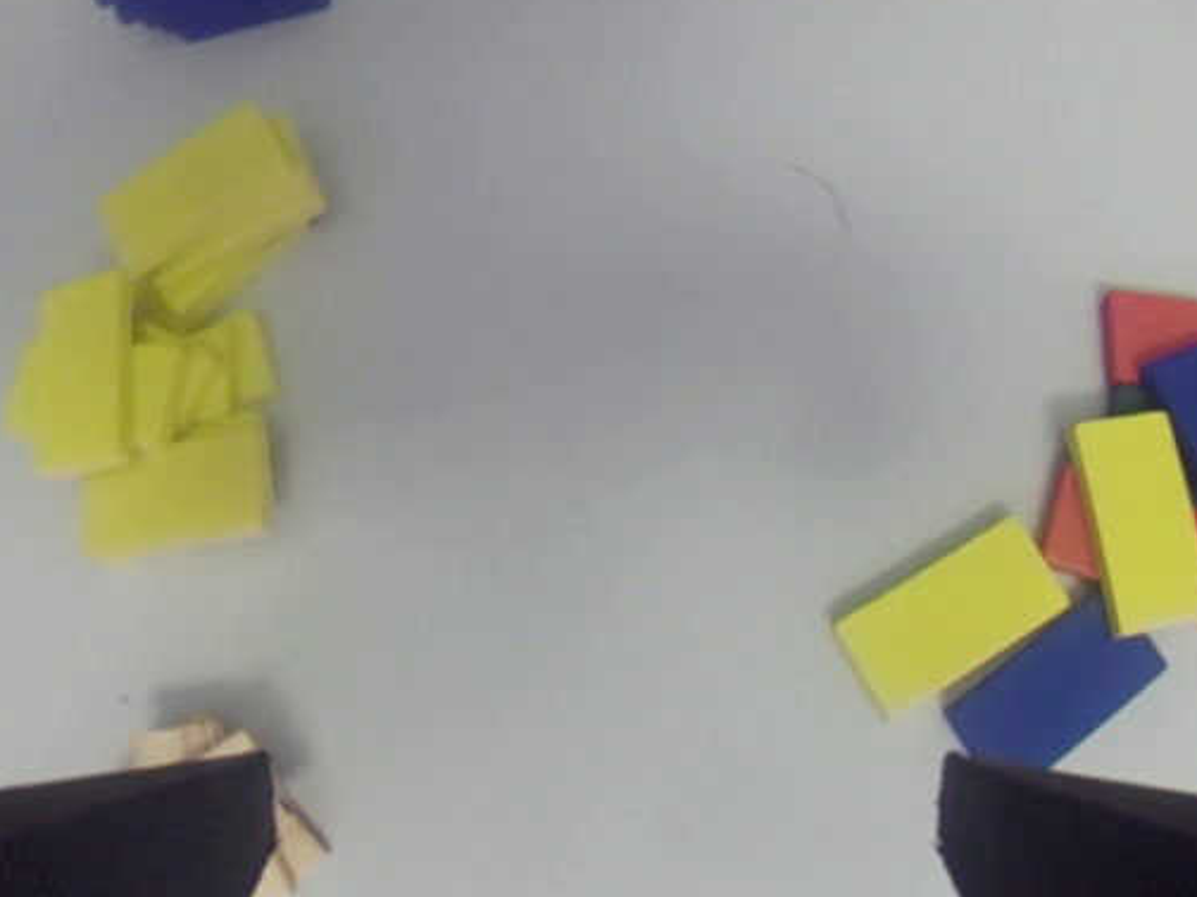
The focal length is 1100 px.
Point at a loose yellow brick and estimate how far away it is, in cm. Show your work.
Location: (948, 612)
Endpoints: (921, 564), (982, 667)
Size in pixels = √((982 - 921)² + (667 - 564)²) = 120 px
True size ≈ 2.3 cm
Depth = focal length · true size / size in pixels = 1100 · 2.3 / 120 = 21.1 cm
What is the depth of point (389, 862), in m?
0.199
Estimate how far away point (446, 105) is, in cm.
24.4
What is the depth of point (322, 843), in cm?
20.0
